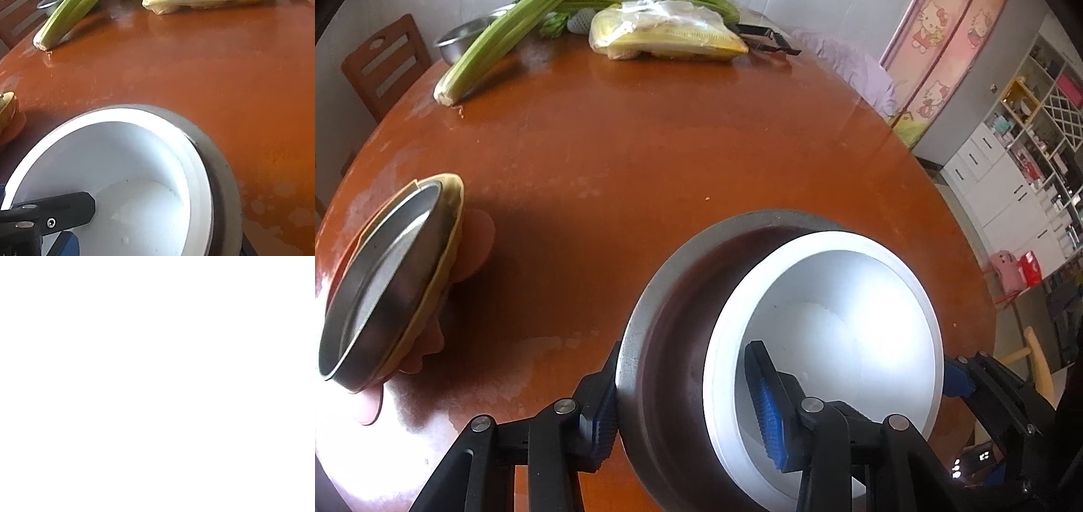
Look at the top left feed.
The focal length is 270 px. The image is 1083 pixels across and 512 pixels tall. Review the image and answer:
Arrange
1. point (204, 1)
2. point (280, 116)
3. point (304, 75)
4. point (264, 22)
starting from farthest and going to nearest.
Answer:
point (204, 1)
point (264, 22)
point (304, 75)
point (280, 116)

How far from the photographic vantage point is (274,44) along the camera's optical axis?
1.004 feet

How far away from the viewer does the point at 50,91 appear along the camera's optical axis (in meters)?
0.347

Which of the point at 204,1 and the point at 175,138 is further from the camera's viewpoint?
the point at 204,1

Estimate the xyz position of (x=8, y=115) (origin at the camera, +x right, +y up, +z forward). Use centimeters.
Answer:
(-15.3, 1.8, 25.0)

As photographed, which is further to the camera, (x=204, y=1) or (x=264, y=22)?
(x=204, y=1)

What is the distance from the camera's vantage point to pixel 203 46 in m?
0.333

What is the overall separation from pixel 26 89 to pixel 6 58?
0.250 meters

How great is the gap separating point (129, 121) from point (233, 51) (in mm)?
229

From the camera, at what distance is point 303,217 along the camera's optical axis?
0.148 meters

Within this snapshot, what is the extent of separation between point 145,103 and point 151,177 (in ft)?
0.443

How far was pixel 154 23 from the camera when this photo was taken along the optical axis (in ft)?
1.404

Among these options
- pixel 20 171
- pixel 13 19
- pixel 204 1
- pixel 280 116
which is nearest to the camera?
pixel 20 171

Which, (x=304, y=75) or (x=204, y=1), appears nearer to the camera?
(x=304, y=75)

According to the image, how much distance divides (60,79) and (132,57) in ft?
0.358

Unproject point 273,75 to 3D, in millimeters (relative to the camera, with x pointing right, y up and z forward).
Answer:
(120, 57, 259)

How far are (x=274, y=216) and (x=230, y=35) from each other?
0.262 metres

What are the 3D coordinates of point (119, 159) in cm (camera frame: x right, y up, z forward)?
(-2.1, -1.7, 14.8)

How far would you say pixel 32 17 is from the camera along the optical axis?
1.179 meters

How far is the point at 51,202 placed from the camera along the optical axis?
0.123 meters

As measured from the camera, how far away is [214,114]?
0.237 metres

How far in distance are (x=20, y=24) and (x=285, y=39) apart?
3.958 ft

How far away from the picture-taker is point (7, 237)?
73 mm
